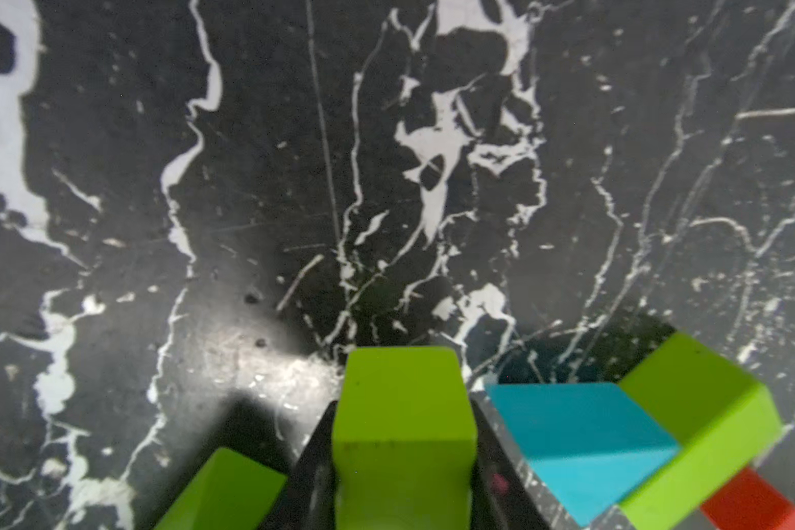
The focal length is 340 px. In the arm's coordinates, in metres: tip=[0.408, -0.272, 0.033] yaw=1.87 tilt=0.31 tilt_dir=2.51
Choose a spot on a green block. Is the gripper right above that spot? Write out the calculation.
Green block: pixel (401, 434)
Going straight down, the gripper lands at: (405, 421)
Offset right in the picture ≈ -0.007 m
Offset up in the picture ≈ 0.020 m, ignoring height (the point only appears below the landing spot because of the viewpoint)
Picture right, in the arm's axes = (cos(yaw), sin(yaw)) = (cos(1.87), sin(1.87)) = (-0.295, 0.956)
Picture up, in the arm's axes = (-sin(yaw), cos(yaw)) = (-0.956, -0.295)
Move = offset right × picture right + offset up × picture up = -0.007 × (-0.295, 0.956) + 0.020 × (-0.956, -0.295) = (-0.017, -0.013) m
Goal = tip + move = (0.408, -0.272) + (-0.017, -0.013) = (0.391, -0.285) m
Length of the move = √((-0.017)² + (-0.013)²) = 0.021 m
Lined up (within 0.02 m)? 0.021 ≥ 0.02, so no
